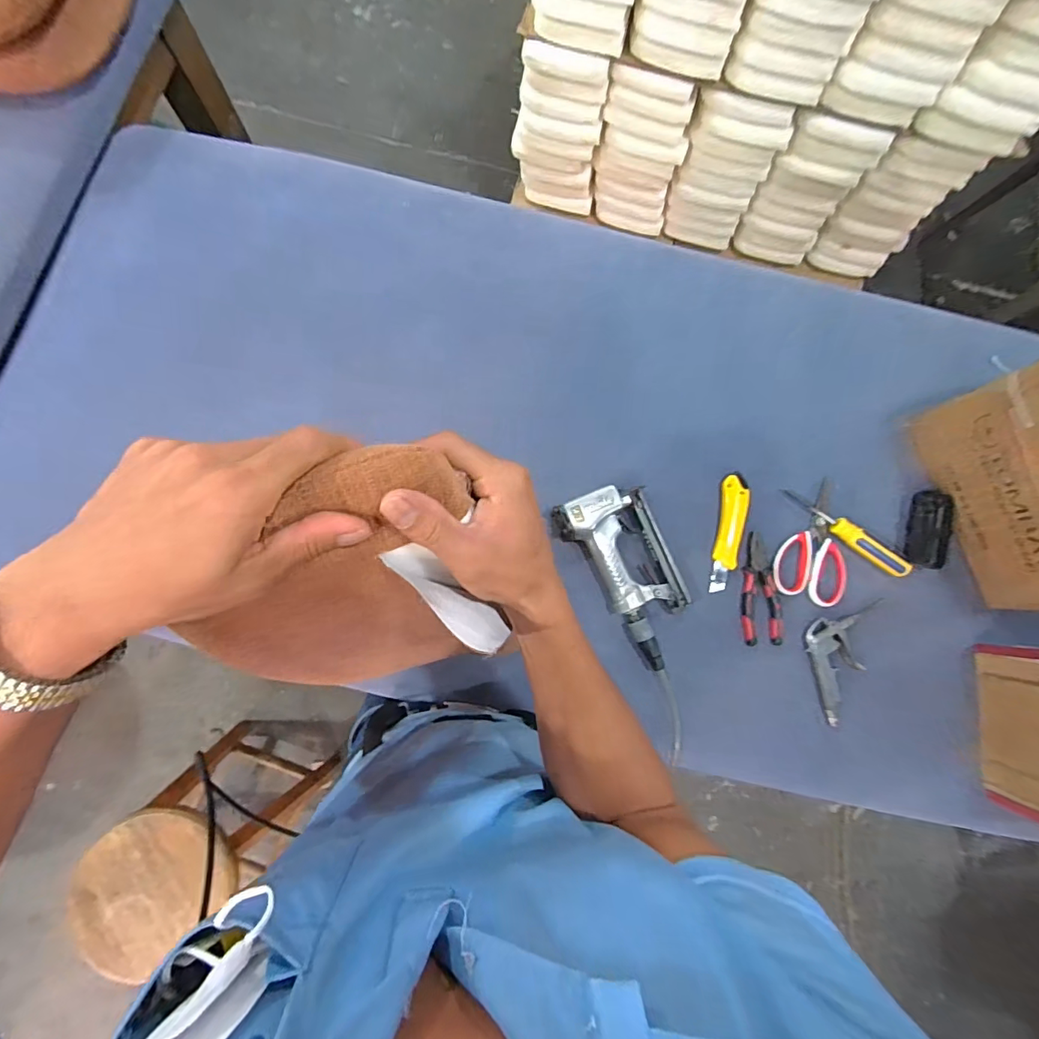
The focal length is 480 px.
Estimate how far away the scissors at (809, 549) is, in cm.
67.7
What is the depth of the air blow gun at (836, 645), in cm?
65.5
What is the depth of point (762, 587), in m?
0.658
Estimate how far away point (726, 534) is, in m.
0.668
